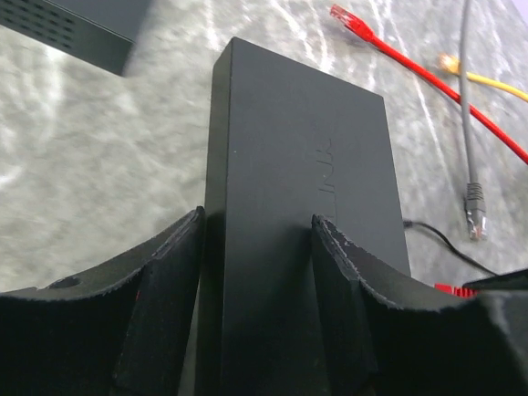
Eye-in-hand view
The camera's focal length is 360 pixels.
Input: Robot, how far forward along the gripper's axis is the red plug at x=355, y=24 from your fingertips (inches)? Tell me briefly.
Output: Something like 6.9 inches.
Input: Relative to the gripper, is the red plug at x=355, y=24 on the left? Return a boolean.
Output: False
